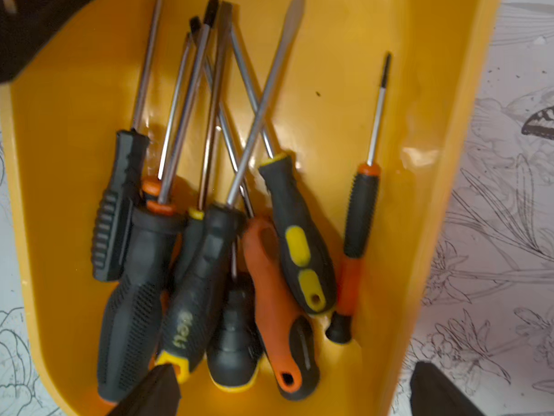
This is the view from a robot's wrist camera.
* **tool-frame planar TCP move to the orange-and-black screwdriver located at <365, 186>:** 0.035 m to the right and 0.029 m up
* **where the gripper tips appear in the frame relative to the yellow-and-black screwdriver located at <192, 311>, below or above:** below
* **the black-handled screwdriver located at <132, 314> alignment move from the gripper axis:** 0.079 m to the left and 0.022 m down
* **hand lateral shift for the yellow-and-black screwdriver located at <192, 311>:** 0.049 m to the left
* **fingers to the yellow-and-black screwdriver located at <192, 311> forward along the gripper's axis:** 0.048 m
